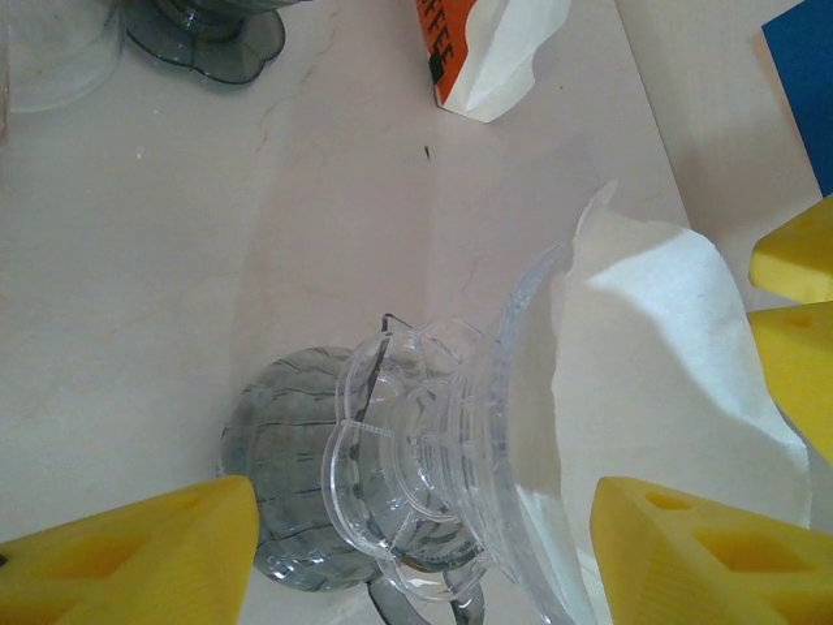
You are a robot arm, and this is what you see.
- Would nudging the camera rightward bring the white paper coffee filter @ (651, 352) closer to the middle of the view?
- Yes.
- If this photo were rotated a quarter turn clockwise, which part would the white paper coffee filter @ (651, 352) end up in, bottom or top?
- Bottom.
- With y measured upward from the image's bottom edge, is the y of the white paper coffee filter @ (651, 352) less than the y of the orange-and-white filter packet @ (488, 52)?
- Yes.
